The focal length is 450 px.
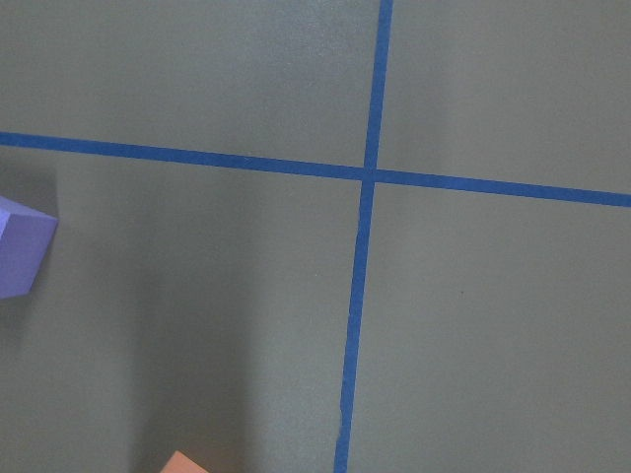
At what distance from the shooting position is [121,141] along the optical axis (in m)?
0.34

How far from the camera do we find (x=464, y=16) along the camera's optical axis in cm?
35.4

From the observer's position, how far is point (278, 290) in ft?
1.14

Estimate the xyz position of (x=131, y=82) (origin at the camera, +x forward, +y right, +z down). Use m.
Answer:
(0.345, -0.140, -0.116)

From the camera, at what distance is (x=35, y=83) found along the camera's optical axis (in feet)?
1.12

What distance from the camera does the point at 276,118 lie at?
349 mm

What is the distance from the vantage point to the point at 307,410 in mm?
348

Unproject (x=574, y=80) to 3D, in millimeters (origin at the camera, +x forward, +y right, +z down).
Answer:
(357, 203, -122)

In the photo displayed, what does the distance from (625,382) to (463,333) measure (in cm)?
13.6

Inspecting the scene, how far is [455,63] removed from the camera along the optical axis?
1.160 ft

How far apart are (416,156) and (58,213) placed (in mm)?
276

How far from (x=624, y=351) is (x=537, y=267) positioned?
0.10 meters

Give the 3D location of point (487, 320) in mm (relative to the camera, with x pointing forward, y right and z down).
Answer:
(354, 134, 67)

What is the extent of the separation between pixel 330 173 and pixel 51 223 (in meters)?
0.21

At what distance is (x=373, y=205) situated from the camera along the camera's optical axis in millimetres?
351

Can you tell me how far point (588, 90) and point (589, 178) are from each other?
0.230 feet

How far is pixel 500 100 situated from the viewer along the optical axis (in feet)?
1.16

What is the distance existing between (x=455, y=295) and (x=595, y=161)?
0.505 ft
